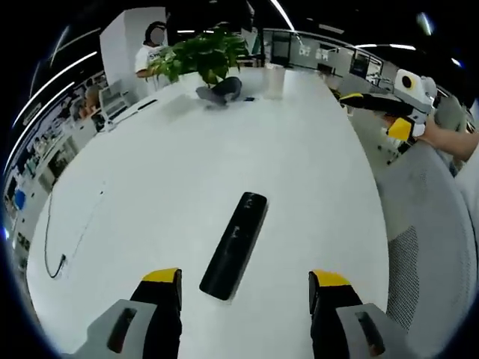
Working up from the photo's lower edge, would the green plant be met sooner than the long black remote control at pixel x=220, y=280? No
A robot must accept the correct claim about distance to the camera. Which does it accept: the green plant is nearer or the long black remote control is nearer? The long black remote control is nearer
